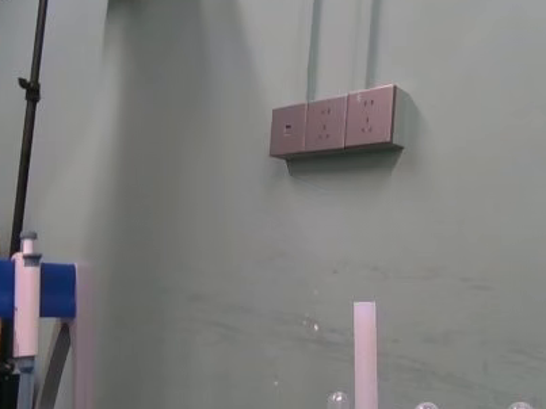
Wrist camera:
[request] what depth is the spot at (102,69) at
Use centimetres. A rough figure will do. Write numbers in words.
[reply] one hundred sixty-one centimetres
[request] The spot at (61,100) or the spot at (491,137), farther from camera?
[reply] the spot at (61,100)
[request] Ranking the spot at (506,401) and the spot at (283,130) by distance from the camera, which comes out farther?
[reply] the spot at (283,130)
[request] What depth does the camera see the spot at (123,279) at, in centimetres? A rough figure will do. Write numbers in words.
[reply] one hundred thirty-seven centimetres
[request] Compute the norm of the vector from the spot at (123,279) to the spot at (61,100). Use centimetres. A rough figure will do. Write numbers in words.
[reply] seventy-four centimetres
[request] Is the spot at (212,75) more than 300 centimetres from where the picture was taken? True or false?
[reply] false
